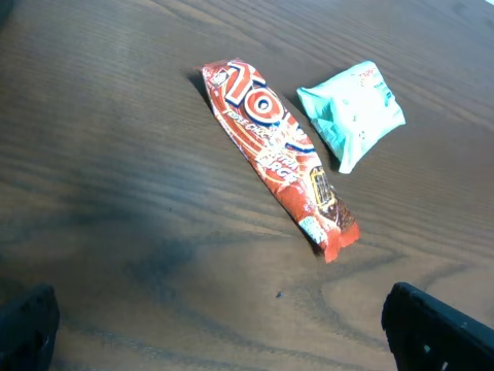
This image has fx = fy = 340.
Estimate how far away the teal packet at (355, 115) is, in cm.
29.6
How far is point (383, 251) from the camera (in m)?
0.265
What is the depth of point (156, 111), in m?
0.231
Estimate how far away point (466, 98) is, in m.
0.432
